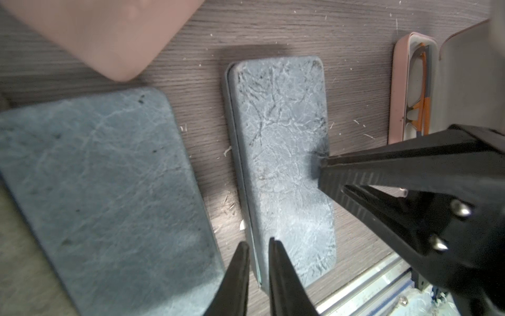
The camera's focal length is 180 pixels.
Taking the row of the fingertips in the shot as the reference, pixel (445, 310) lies below it.
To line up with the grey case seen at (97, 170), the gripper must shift left.
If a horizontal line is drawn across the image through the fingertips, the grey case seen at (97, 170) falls above it.
